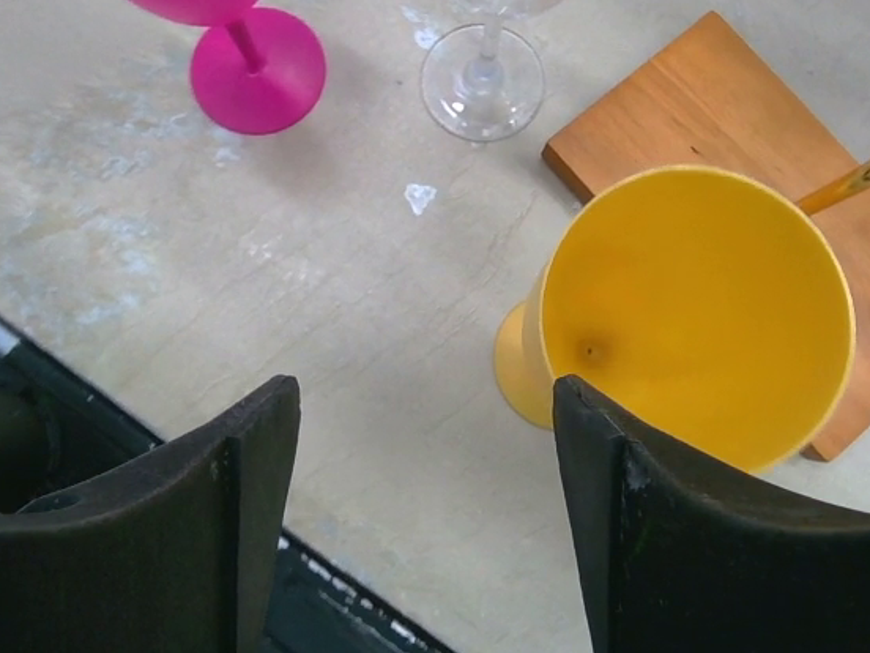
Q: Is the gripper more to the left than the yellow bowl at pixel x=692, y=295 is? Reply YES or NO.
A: YES
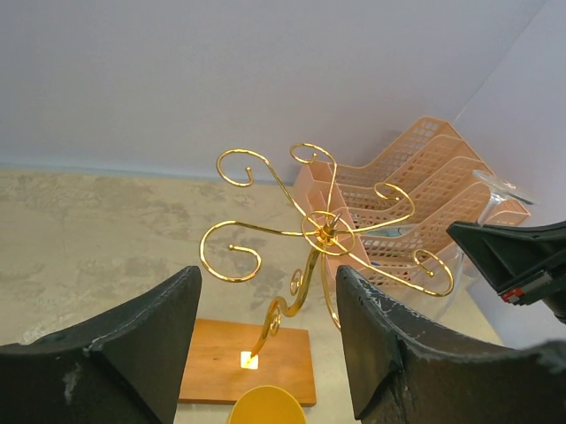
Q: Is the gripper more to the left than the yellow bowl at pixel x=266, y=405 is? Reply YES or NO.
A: NO
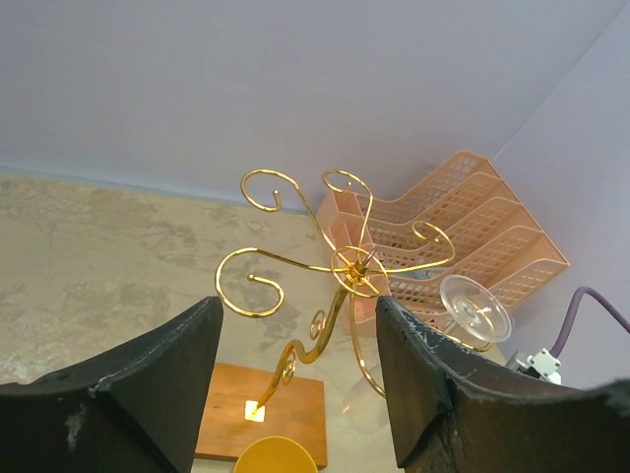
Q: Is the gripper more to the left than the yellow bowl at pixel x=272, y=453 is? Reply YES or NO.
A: NO
